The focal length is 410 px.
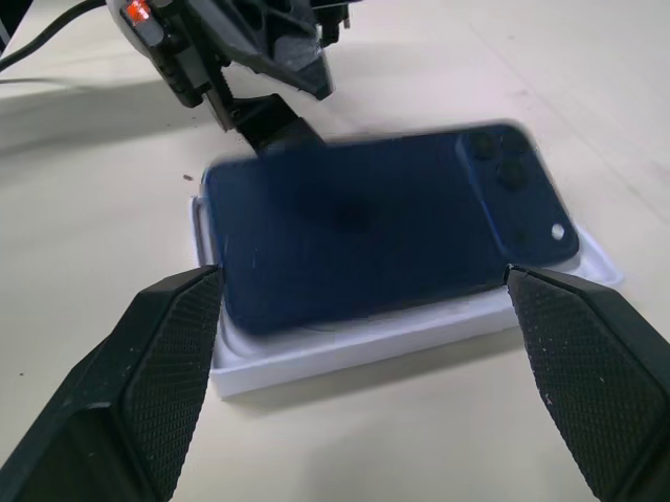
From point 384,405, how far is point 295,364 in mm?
38

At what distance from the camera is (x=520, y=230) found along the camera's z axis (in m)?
0.185

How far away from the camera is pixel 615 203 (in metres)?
0.247

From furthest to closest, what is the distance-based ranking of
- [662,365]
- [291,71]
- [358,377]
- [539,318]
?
[358,377], [291,71], [539,318], [662,365]

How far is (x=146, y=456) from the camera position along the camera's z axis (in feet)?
0.202

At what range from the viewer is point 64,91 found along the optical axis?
285 millimetres

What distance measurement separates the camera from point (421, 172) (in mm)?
188

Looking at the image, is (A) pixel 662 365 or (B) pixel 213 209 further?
(B) pixel 213 209

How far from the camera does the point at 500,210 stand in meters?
0.187

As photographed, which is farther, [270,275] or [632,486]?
[270,275]

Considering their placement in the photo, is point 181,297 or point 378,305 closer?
point 181,297

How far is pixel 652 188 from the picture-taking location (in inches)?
10.24

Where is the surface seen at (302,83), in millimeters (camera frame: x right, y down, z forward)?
(-8, -50, 122)

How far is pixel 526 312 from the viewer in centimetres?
9.3

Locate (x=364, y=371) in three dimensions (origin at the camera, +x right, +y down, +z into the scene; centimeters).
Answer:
(1.4, 4.9, 16.8)

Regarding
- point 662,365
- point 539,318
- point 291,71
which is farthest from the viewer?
point 291,71

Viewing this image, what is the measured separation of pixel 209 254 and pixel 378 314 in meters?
0.075

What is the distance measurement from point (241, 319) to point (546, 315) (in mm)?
109

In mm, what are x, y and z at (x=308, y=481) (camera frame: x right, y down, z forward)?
(-7, 79, 139)

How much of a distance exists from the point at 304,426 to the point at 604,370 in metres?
0.112

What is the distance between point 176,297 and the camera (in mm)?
75

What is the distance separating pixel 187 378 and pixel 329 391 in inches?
3.73

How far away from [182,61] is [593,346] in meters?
0.178
